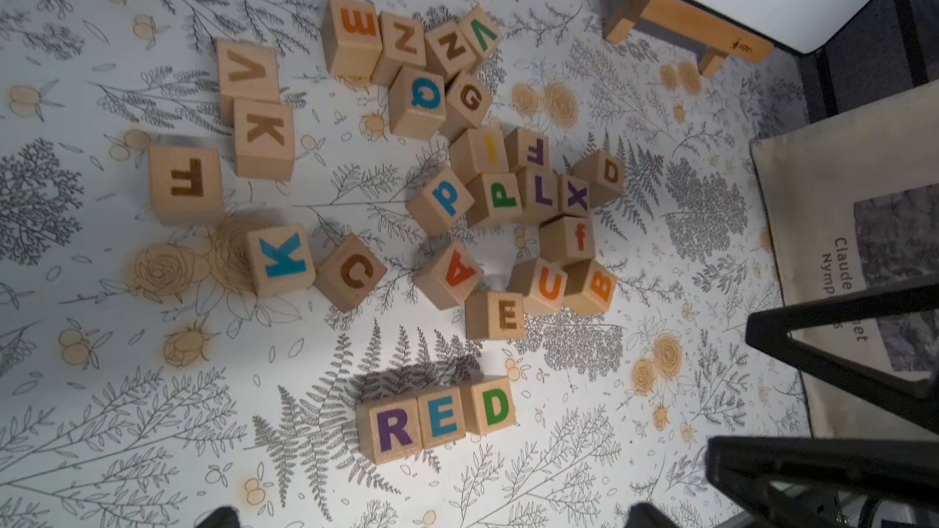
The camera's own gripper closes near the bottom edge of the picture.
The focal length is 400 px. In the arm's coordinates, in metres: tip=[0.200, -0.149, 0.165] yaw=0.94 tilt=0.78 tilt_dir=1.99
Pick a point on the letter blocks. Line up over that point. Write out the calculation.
Letter blocks: at (441, 418)
Spot straight below the gripper: (312, 435)
Offset right in the image: about 0.070 m
Offset up in the image: about 0.009 m
Image right, in the arm's axes = (cos(yaw), sin(yaw)) = (cos(0.94), sin(0.94)) = (0.590, 0.808)
Image up, in the arm's axes = (-sin(yaw), cos(yaw)) = (-0.808, 0.590)
Move = offset right * image right + offset up * image up = 0.070 * (0.590, 0.808) + 0.009 * (-0.808, 0.590) = (0.034, 0.062) m
New position = tip + move = (0.200, -0.149) + (0.034, 0.062) = (0.234, -0.087) m
Length of the move = sqrt(0.034^2 + 0.062^2) = 0.071 m
Lined up already (within 0.02 m)? 0.071 >= 0.02, so no
